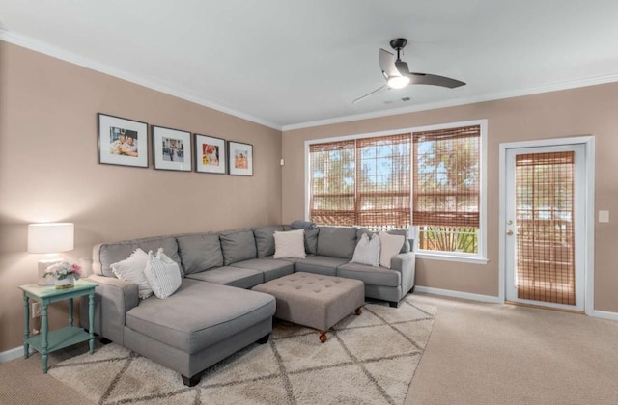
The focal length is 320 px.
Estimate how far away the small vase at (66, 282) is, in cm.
258.8
